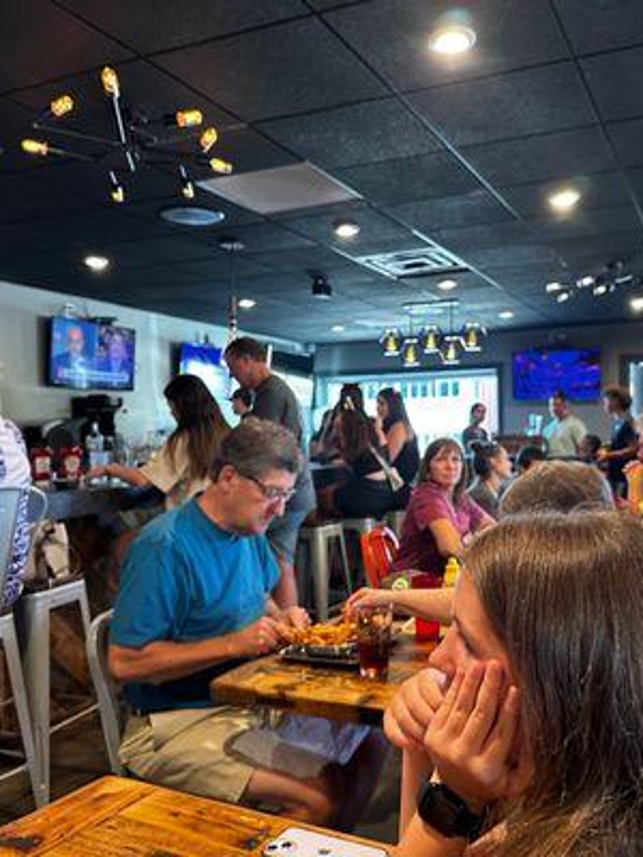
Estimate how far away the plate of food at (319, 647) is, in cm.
189.6
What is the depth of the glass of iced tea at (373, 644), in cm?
177.8
